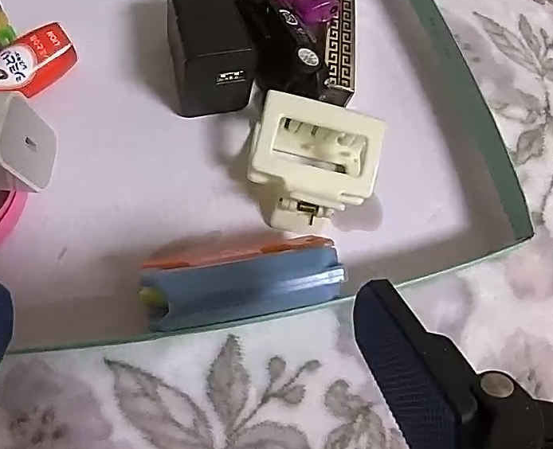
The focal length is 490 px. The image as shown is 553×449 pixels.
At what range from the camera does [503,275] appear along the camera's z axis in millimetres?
222

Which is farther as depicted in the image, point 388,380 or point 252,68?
point 252,68

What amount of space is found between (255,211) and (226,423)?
8.7cm

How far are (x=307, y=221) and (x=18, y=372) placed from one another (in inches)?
5.11

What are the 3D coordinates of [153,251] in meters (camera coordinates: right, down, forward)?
(-0.049, 0.011, 0.191)

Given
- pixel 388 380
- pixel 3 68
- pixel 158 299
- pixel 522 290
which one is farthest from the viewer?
pixel 522 290

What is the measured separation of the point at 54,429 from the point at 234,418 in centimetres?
6.9

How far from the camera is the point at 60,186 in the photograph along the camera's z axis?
19.0 cm

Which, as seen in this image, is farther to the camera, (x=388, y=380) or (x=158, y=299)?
(x=158, y=299)

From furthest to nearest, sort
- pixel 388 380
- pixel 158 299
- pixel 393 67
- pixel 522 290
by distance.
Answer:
pixel 393 67
pixel 522 290
pixel 158 299
pixel 388 380

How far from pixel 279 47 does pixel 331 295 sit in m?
0.105

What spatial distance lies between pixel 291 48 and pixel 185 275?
0.103m

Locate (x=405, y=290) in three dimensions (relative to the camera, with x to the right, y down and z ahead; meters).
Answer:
(0.057, 0.029, 0.208)

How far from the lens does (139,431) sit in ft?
0.555

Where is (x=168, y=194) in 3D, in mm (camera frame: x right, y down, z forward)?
(-45, -12, 199)

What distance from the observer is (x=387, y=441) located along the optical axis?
0.614 feet

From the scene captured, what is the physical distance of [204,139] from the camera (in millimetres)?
210

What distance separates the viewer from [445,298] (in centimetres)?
21.1

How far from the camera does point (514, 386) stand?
8.1 cm

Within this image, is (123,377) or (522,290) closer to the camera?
(123,377)

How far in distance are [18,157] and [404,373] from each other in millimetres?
133

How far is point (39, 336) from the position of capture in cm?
17.1

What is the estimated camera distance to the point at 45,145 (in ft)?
0.537
